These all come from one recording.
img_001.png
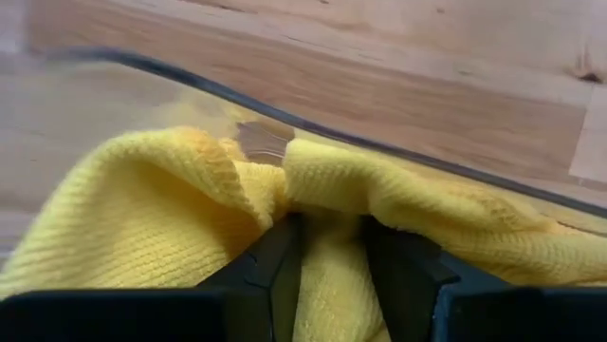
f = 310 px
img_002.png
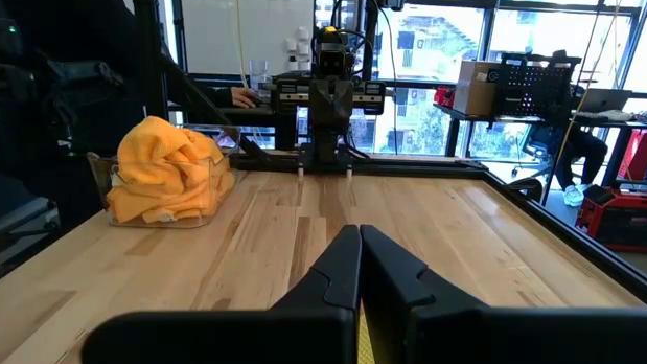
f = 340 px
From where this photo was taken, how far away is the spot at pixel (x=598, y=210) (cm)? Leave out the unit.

218.4

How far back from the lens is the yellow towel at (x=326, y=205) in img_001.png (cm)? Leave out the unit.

11.2

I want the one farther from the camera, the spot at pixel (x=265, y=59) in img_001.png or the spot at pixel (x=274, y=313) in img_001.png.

spot at pixel (x=265, y=59) in img_001.png

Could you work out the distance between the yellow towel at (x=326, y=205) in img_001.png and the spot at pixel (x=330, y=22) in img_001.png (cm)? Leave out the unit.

9.6

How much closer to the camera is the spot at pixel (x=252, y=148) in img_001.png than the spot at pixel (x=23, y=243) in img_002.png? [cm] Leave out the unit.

27.0

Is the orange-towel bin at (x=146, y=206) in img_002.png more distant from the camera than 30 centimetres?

Yes.

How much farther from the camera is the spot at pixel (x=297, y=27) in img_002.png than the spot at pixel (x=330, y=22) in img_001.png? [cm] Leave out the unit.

252.3

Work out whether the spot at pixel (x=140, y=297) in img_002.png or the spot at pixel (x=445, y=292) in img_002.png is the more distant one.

spot at pixel (x=140, y=297) in img_002.png

